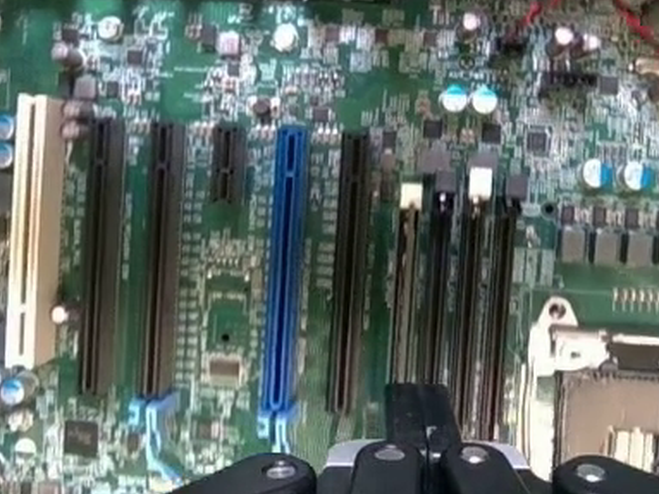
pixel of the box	box not found
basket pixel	not found
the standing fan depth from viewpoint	not in frame
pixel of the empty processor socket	652,386
